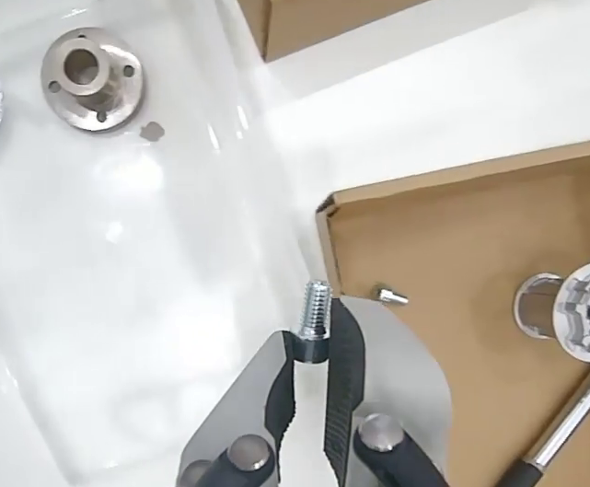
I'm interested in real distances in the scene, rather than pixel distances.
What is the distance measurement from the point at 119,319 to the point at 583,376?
0.318 meters

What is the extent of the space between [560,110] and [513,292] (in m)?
0.128

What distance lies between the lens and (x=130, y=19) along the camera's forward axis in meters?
0.279

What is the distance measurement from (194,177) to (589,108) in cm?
26.8

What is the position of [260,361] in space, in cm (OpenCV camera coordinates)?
(-1.0, 3.1, 11.2)

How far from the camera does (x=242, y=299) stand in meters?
0.280

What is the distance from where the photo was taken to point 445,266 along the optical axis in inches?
11.13

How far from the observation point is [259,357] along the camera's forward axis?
11.3 cm

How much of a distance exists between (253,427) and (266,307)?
191 millimetres

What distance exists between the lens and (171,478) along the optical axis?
0.903 ft

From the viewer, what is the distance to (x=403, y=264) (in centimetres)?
28.1

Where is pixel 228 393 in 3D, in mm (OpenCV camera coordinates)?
(-16, 36, 100)

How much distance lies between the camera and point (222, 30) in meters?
0.282

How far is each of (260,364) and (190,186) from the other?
0.617 ft

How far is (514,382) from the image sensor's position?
28.7 centimetres

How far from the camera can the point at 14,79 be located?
27.2 cm

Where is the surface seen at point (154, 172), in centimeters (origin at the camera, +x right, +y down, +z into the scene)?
(-8.6, -4.0, 27.7)
